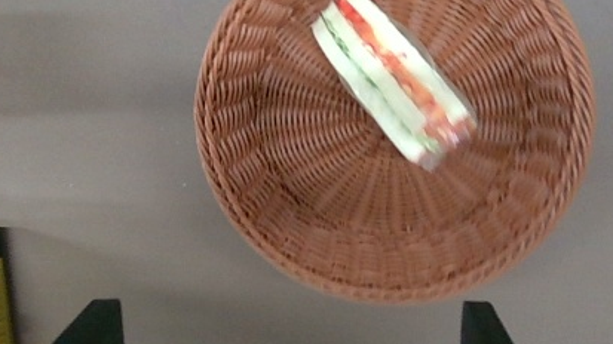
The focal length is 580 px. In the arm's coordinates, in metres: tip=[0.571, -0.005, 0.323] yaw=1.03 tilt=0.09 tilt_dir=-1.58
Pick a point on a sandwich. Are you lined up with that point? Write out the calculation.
Sandwich: pixel (394, 76)
Going straight down, the gripper lands at: (350, 109)
Gap right in the picture ≈ 0.032 m
Gap up in the picture ≈ 0.038 m
Picture right, in the arm's axes = (cos(yaw), sin(yaw)) = (cos(1.03), sin(1.03)) = (0.515, 0.857)
Picture up, in the arm's axes = (-sin(yaw), cos(yaw)) = (-0.857, 0.515)
Move = gap right · picture right + gap up · picture up = 0.032 · (0.515, 0.857) + 0.038 · (-0.857, 0.515) = (-0.016, 0.047) m
Target = tip + move = (0.571, -0.005) + (-0.016, 0.047) = (0.555, 0.042) m
Distance to move = √((-0.016)² + 0.047²) = 0.050 m
Lined up (within 0.02 m)? 0.050 ≥ 0.02, so no
